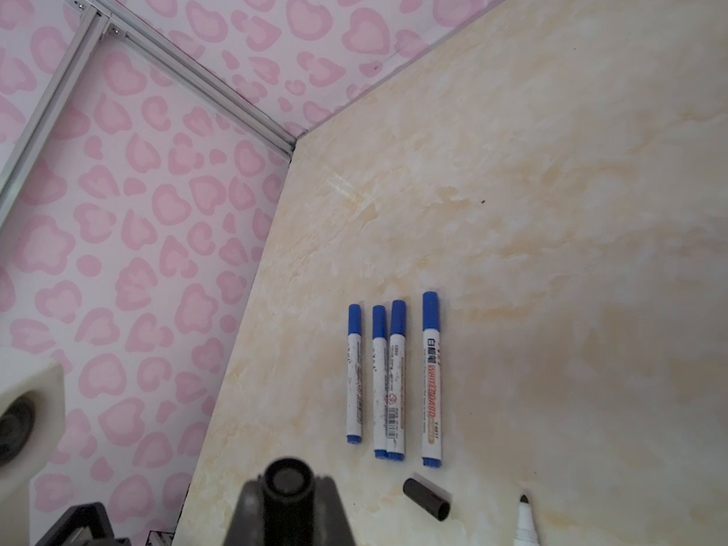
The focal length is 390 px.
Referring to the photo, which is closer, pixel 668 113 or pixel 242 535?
pixel 242 535

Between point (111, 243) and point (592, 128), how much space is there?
0.64m

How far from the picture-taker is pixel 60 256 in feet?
1.76

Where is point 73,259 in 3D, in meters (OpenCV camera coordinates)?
(-0.463, -0.021, 0.550)

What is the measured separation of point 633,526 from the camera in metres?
0.24

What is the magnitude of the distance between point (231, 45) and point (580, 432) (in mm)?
690

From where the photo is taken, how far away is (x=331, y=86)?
69.2cm

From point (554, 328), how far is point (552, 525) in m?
0.12

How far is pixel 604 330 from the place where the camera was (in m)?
0.28

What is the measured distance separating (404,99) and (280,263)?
28.8 cm

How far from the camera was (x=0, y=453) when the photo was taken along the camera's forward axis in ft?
0.28

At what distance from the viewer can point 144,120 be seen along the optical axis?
64.3 cm

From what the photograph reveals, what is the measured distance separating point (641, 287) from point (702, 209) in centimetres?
5.2

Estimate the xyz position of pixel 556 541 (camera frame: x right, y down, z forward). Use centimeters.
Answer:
(10.8, 14.7, 25.6)

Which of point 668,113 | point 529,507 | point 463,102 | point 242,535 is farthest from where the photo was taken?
point 463,102

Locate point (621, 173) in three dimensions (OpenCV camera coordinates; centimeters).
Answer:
(17.4, -6.5, 32.0)

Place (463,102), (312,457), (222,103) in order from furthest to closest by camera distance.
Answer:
(222,103), (463,102), (312,457)

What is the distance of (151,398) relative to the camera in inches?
24.27

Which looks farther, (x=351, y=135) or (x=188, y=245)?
(x=188, y=245)

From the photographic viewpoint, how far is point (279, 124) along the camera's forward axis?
2.635ft

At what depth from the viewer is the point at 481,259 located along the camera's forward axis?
1.213ft

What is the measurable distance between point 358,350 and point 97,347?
449mm

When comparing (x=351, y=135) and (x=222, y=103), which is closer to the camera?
(x=351, y=135)
